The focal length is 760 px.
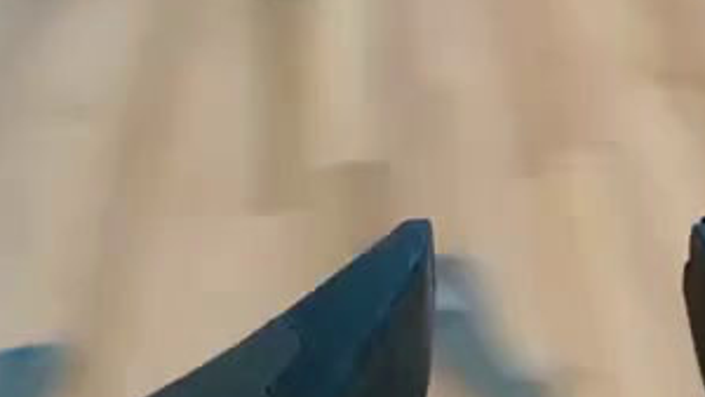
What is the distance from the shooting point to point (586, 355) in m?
0.335

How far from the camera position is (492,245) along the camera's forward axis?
0.384 m

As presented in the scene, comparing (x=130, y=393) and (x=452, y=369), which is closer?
(x=452, y=369)

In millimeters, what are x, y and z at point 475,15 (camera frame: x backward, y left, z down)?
(-505, -84, -124)

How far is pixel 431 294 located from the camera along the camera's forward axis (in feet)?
0.321

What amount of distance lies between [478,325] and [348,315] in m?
0.290

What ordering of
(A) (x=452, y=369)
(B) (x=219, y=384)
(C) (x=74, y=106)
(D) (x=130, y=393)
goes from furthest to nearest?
(C) (x=74, y=106)
(D) (x=130, y=393)
(A) (x=452, y=369)
(B) (x=219, y=384)

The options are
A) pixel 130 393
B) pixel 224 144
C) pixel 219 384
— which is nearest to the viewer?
pixel 219 384

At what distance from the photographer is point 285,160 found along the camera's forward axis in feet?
1.497

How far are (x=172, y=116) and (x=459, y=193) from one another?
0.200 metres

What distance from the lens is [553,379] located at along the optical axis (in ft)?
1.094

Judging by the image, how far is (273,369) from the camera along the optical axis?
67mm

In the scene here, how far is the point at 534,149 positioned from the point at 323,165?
12.1 centimetres

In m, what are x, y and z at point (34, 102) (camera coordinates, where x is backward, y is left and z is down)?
(-0.545, 0.206, -0.066)

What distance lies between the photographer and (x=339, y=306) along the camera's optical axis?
0.080 m

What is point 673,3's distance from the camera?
46.8cm

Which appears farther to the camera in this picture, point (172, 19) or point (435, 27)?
point (172, 19)

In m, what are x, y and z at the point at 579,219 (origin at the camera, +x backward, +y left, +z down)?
(-0.381, -0.116, 0.011)

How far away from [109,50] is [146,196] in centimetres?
15.5

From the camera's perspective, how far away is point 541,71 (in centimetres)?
45.5

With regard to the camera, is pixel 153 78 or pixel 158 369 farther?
pixel 153 78

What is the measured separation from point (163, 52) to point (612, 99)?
309mm

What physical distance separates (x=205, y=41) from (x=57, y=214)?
0.512ft
